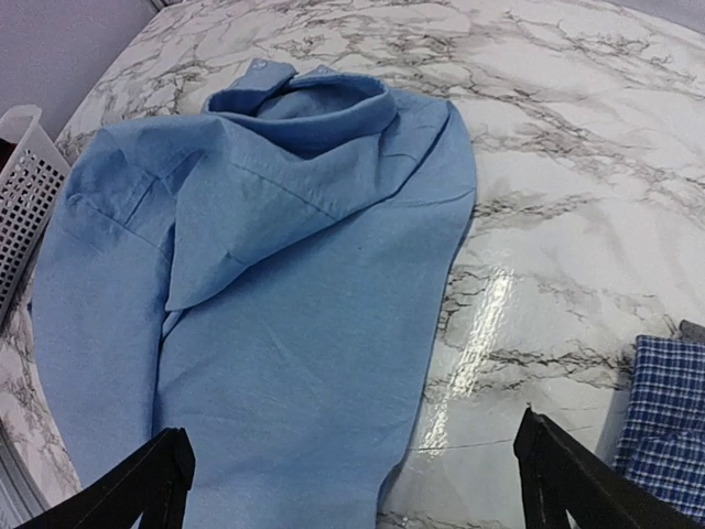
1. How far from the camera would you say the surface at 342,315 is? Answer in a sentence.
The z-distance from the camera to the surface at 342,315 is 21 centimetres.
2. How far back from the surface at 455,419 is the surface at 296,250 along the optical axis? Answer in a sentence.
Along the optical axis, the surface at 296,250 is offset behind the surface at 455,419 by 3 centimetres.
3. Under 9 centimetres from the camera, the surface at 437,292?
no
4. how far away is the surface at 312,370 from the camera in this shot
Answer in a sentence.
The surface at 312,370 has a depth from the camera of 20 centimetres.
